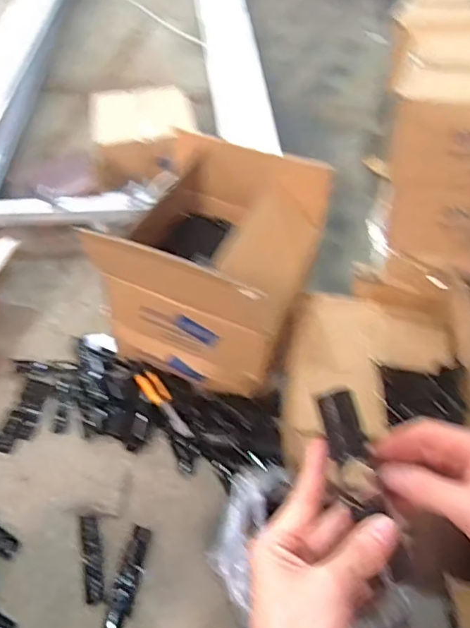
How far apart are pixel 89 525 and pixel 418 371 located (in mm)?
606

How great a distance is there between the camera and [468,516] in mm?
385

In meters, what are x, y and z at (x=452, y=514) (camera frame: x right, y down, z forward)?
(0.145, 0.134, 0.388)

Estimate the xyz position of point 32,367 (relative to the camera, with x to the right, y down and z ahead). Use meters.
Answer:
(-0.421, 0.111, 1.090)

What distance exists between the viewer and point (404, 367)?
97.5cm

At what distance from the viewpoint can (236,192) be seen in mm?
1045

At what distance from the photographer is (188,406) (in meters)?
1.002

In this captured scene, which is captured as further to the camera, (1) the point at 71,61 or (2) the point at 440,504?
(1) the point at 71,61

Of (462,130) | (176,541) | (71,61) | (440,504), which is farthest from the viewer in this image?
(71,61)

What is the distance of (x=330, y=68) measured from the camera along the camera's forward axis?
214.8 centimetres

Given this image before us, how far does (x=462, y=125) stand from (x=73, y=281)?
86.6 cm

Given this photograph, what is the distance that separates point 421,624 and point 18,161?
1.537 m

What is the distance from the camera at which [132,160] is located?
143.7 centimetres

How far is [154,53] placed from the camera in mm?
2244

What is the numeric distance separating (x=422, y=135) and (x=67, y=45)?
1879 mm

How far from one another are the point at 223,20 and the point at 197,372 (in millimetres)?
1464

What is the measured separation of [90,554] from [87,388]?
31.4 centimetres

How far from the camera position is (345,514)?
1.298 feet

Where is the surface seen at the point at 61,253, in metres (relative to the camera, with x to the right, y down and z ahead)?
(-0.447, -0.156, 1.350)

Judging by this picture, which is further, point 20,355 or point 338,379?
point 20,355

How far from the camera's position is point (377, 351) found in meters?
0.996

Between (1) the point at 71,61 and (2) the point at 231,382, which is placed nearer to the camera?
(2) the point at 231,382

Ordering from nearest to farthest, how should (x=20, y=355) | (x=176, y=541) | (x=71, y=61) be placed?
(x=176, y=541)
(x=20, y=355)
(x=71, y=61)
